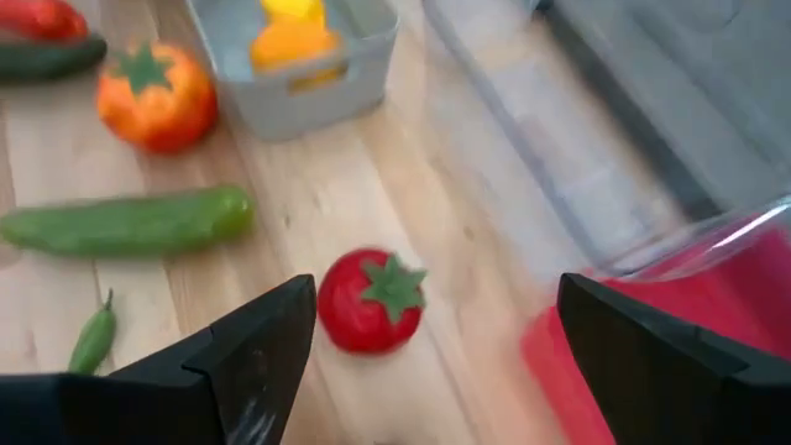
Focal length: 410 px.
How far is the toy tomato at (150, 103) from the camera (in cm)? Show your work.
Real span: about 7.7 cm
Edge pixels: (118, 136), (194, 61)
Span in pixels = sqrt((194 - 118)^2 + (136 - 61)^2) = 107 px
Distance = focal length * real span / span in pixels = 410 * 7.7 / 107 = 29.5 cm
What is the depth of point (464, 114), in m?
0.363
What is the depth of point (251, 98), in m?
0.284
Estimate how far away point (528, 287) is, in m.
0.306
